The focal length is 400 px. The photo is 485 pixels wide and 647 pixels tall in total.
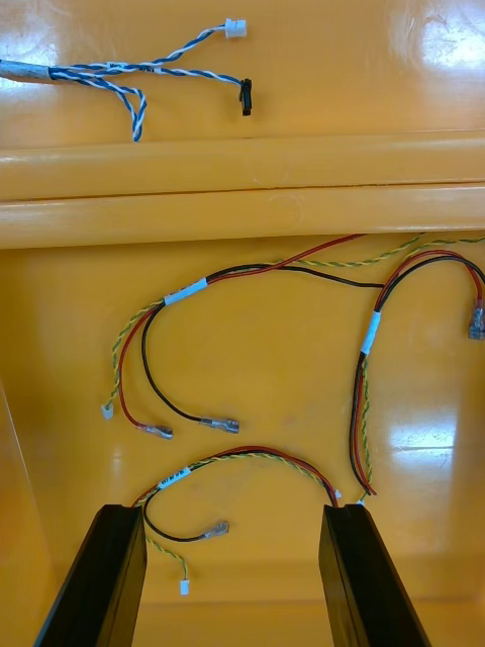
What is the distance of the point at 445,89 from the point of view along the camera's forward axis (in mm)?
172

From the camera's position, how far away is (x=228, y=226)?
0.130 metres

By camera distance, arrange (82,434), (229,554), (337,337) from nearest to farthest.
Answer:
1. (337,337)
2. (82,434)
3. (229,554)

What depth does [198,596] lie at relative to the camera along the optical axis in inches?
11.12

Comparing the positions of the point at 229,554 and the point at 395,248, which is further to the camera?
the point at 229,554

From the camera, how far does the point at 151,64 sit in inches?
6.53

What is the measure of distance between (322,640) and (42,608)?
18.8 cm

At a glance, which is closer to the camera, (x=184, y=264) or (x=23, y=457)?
(x=184, y=264)

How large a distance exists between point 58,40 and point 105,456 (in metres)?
0.211

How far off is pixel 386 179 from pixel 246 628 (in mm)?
298

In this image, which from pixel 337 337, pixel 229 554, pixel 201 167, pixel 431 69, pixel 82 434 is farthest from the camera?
pixel 229 554

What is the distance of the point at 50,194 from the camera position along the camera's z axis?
0.127 m

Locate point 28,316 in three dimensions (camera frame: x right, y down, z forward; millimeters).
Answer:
(-108, -3, 208)

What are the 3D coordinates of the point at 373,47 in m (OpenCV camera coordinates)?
(0.059, -0.116, 0.166)

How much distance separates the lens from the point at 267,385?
222 mm

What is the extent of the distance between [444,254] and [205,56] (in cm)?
14.3

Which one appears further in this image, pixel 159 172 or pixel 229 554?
pixel 229 554

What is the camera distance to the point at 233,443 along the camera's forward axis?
0.236 meters

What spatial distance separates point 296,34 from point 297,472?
227 mm

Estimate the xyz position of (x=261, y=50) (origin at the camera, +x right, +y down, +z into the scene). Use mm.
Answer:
(12, -115, 166)

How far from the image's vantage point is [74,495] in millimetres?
249

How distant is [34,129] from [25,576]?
0.256m

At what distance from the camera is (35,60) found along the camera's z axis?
16.8cm
